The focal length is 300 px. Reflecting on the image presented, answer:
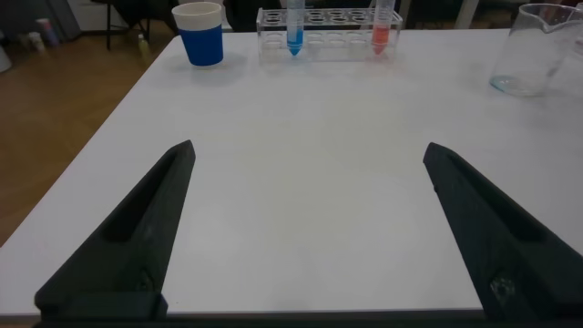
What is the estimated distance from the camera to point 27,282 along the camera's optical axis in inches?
9.01

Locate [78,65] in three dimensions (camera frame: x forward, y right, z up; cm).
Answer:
(225.9, -161.2, 76.0)

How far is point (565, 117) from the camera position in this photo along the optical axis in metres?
0.387

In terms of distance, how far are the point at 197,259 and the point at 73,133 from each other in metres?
1.762

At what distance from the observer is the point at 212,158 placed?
0.335 metres

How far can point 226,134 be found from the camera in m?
0.367

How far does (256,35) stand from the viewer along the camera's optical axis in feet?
2.024

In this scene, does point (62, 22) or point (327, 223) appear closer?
point (327, 223)

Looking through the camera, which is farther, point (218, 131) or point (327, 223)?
point (218, 131)

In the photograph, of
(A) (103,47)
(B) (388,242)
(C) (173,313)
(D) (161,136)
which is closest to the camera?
(C) (173,313)

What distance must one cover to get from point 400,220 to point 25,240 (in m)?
0.336

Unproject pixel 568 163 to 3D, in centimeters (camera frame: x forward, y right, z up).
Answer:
(32.2, 31.2, -0.1)

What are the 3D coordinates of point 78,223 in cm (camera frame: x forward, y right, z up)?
(27.0, -19.3, -5.6)

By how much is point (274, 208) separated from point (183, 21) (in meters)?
0.340

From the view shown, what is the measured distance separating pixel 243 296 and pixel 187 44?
1.354 feet

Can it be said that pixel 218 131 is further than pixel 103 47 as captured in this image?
No

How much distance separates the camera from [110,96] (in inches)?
74.90

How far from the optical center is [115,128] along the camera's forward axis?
38.0cm

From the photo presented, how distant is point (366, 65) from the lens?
0.506m

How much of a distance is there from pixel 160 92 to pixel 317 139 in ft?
0.852

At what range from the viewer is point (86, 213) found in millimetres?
279

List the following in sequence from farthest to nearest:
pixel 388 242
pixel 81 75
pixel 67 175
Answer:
pixel 81 75
pixel 67 175
pixel 388 242

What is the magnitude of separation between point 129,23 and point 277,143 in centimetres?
287.3
